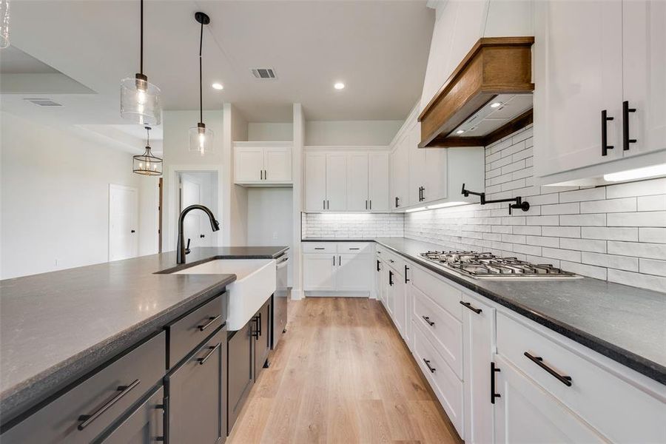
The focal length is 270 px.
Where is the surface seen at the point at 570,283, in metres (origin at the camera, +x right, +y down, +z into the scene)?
(1.07, 0.28, 1.19)

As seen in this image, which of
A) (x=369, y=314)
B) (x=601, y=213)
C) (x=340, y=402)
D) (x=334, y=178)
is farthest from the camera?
(x=334, y=178)

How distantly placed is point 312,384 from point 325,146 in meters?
3.47

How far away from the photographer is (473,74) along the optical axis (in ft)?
4.62

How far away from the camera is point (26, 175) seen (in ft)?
15.3

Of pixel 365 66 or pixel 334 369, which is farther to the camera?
pixel 365 66

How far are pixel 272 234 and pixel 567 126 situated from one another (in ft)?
14.6

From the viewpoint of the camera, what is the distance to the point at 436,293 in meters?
1.68

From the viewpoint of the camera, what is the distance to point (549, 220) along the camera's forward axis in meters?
1.57

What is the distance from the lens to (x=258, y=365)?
1938 mm

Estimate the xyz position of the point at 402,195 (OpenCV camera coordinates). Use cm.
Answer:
(96, -36, 368)

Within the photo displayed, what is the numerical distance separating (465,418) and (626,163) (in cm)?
131

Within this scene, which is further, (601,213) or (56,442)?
(601,213)

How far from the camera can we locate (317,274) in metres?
4.28

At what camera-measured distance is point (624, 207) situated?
1.16m

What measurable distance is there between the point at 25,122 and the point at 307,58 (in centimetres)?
535

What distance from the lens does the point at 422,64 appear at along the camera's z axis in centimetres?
314

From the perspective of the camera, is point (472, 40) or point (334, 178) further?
point (334, 178)

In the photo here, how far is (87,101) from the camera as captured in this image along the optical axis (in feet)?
13.3

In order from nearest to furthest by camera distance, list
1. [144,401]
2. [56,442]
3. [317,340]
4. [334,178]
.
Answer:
[56,442], [144,401], [317,340], [334,178]

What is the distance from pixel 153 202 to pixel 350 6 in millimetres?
7338

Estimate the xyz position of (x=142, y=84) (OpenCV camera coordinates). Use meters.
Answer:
(-1.20, -0.86, 1.68)

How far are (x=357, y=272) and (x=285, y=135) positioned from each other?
9.26 feet
